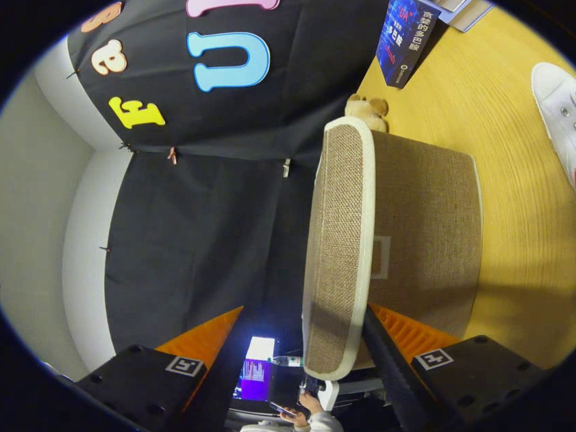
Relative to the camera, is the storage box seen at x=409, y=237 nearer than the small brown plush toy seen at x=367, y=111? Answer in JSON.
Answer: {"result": true}
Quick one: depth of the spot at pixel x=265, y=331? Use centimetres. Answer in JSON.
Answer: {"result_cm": 97.2}
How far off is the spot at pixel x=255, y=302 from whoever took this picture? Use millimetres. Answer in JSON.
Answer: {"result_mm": 1021}
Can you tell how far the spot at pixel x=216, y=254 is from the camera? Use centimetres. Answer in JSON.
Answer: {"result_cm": 110.1}
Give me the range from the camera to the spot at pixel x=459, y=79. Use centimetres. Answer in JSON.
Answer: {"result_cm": 19.6}
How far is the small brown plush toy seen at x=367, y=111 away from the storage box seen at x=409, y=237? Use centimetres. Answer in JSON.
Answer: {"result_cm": 45.4}
